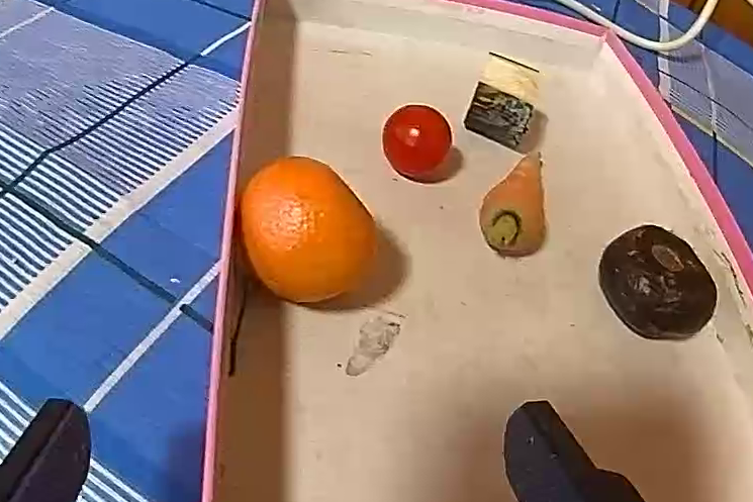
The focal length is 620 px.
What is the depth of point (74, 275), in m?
0.18
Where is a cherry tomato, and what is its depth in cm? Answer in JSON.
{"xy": [417, 140], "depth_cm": 21.2}
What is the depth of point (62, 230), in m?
0.19
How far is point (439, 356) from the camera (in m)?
0.18
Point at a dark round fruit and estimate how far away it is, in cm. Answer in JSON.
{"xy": [657, 282], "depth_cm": 17.7}
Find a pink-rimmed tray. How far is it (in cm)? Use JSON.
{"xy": [746, 260], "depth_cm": 18.7}
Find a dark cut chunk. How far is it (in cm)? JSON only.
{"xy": [503, 103], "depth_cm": 23.0}
